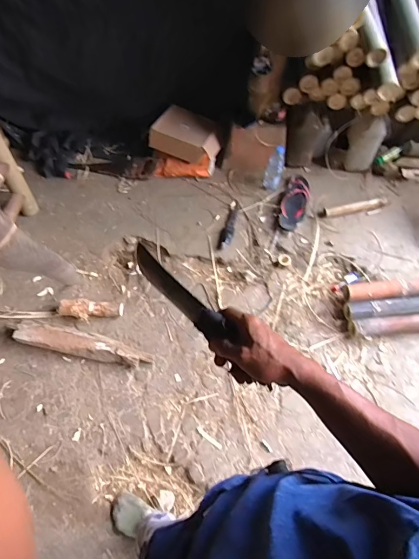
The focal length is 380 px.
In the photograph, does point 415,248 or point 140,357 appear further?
point 415,248

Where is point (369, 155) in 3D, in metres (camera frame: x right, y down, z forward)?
(0.728, -0.572, 1.756)

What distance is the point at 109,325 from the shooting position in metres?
1.502

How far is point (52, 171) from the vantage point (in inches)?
71.34

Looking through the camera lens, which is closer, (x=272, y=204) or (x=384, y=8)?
(x=384, y=8)

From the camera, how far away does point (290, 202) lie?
1717 millimetres

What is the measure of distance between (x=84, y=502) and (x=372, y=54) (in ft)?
5.652

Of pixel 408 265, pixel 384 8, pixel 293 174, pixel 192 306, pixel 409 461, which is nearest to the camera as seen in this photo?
pixel 409 461

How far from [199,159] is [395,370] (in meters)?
1.175

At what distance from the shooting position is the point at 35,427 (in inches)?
51.57

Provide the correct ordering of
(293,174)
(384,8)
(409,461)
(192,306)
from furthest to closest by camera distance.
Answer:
(293,174), (384,8), (192,306), (409,461)

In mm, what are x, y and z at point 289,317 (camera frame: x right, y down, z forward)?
(318, 152, 1544)

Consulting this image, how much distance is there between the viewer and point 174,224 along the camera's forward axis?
1719 mm

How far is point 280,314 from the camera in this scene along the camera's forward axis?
1551 millimetres

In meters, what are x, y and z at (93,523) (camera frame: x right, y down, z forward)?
(-0.362, 0.755, 1.186)

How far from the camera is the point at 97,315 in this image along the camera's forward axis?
1.483 m

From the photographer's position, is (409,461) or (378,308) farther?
(378,308)

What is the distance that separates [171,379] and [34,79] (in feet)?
4.813

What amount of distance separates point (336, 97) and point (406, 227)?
25.33 inches

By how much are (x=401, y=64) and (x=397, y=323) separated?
36.62 inches

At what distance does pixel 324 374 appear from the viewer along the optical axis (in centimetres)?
46.1

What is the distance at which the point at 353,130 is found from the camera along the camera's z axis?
168.7 centimetres

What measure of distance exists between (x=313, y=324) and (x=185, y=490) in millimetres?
760
